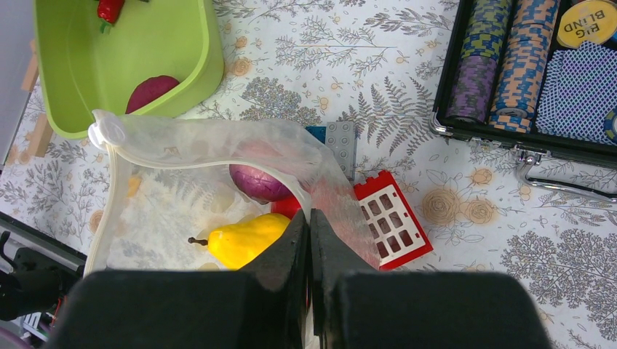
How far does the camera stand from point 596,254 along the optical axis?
313 mm

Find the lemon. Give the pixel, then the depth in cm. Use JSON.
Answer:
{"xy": [244, 243], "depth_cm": 26.1}

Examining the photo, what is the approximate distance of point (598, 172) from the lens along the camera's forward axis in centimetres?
32.2

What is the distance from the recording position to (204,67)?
385 mm

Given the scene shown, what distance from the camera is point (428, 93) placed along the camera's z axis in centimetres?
38.0

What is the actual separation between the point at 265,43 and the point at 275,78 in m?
0.06

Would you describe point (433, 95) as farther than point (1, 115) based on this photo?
No

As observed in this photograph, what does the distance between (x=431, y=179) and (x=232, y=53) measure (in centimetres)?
33.3

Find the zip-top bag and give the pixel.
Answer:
(174, 196)

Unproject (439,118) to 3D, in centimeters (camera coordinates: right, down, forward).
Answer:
(13.9, -6.5, 34.0)

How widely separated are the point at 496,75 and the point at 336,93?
0.600ft

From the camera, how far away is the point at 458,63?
0.34 metres

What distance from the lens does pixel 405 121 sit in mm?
383

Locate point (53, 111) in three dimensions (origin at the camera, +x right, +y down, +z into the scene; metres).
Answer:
(-0.369, -0.095, 0.445)

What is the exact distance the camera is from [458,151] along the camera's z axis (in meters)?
0.36

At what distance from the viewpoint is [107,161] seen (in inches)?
20.32

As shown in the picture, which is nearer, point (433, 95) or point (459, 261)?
point (459, 261)

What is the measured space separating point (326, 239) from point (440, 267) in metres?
0.29

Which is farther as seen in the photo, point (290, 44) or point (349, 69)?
point (290, 44)
